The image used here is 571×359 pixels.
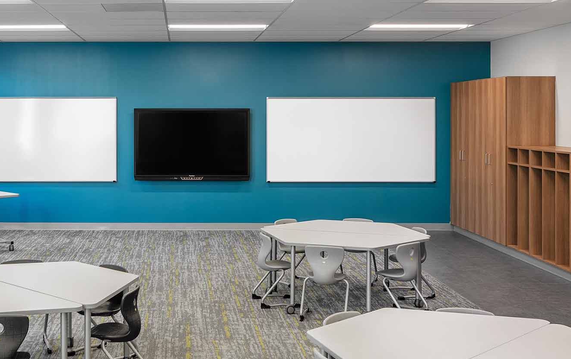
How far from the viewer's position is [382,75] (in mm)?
12266

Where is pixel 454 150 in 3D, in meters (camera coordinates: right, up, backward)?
(2.66, 0.44, -12.09)

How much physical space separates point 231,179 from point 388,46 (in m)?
3.26

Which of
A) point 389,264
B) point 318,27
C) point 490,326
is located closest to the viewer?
point 490,326

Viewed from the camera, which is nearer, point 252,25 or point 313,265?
point 313,265

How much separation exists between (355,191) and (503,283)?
4.36 metres

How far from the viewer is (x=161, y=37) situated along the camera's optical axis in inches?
448

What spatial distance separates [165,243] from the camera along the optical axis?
10980 mm

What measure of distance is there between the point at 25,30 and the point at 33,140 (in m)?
2.39

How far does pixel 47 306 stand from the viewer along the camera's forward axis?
4.55 metres

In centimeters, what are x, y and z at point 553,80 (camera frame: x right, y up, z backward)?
(347, 127, -998)

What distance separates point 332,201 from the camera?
40.6 ft

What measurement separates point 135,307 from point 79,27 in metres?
5.89

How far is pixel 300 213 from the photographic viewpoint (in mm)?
12352

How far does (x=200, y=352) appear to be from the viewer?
5837 millimetres

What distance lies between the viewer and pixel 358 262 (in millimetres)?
9630

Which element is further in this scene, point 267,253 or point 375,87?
point 375,87

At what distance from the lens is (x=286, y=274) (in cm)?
878

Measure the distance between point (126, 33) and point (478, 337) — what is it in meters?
7.98

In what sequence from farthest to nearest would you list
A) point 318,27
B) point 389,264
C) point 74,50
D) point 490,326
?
1. point 74,50
2. point 318,27
3. point 389,264
4. point 490,326

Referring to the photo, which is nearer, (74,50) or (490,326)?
(490,326)

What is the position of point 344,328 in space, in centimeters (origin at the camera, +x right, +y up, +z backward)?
(31, -80, -405)

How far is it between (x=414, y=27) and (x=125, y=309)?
21.2 ft
